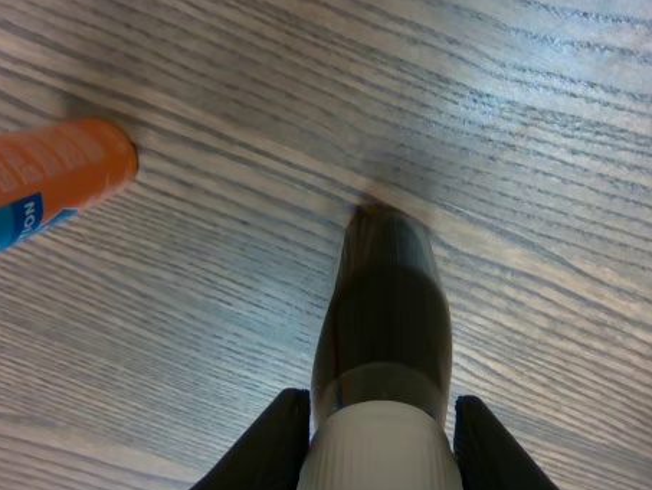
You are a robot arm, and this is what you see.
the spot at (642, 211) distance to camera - 152 millimetres
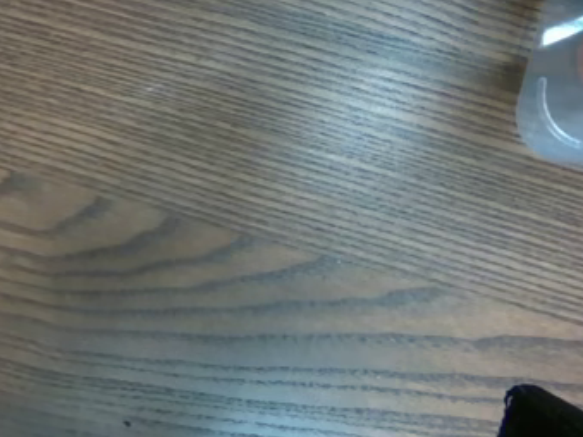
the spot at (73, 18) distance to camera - 214 millimetres
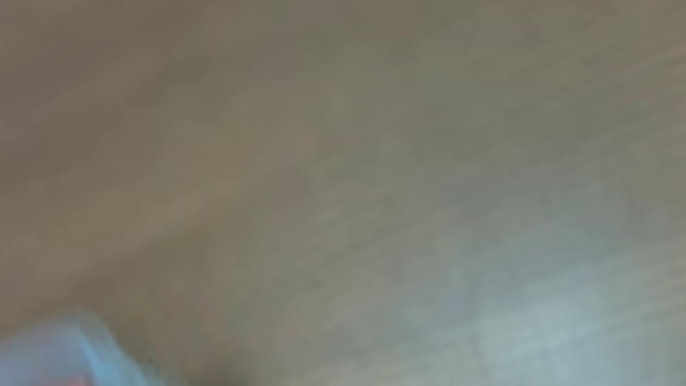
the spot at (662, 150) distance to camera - 362 millimetres
